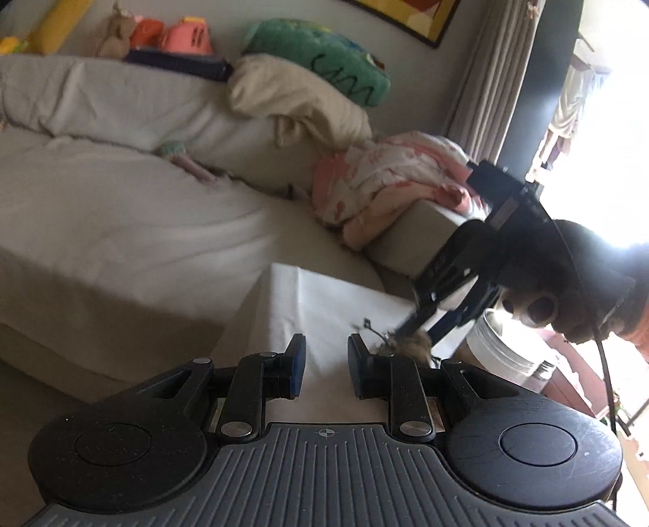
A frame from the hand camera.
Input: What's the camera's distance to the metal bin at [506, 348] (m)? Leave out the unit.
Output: 0.200
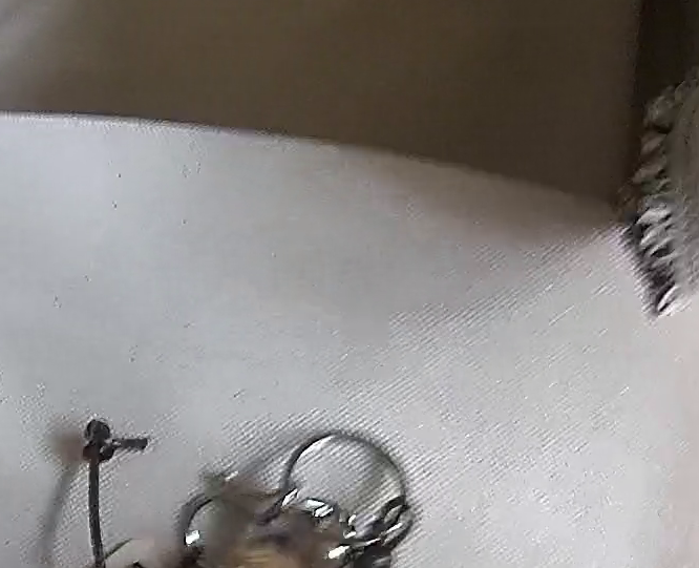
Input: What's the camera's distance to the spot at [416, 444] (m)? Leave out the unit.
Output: 0.185
